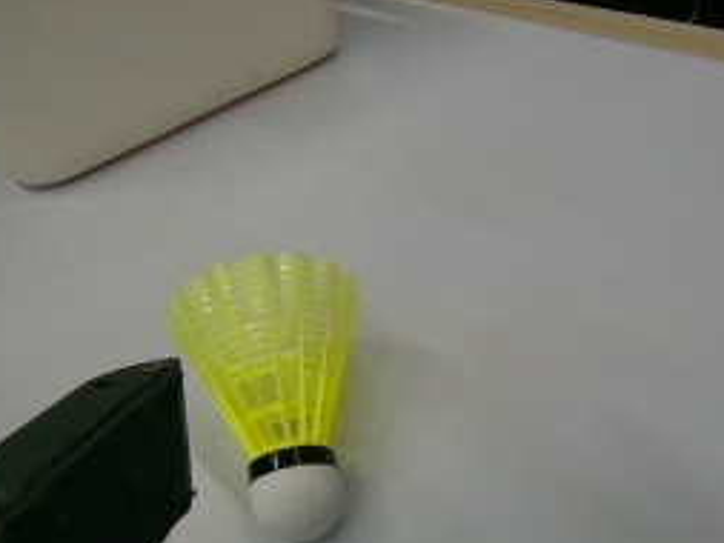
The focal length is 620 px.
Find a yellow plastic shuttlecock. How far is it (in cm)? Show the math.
Position in the image: (261, 315)
Endpoints: (249, 485), (268, 255)
Span in the image = √((268 − 249)² + (485 − 255)²) = 231 px
Actual span ≈ 7.0 cm
Distance from the camera = focal length × actual span ÷ span in the image = 620 × 7.0 ÷ 231 = 18.8 cm
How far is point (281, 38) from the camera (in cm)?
40.6
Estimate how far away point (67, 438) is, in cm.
6.9
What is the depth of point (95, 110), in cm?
34.7
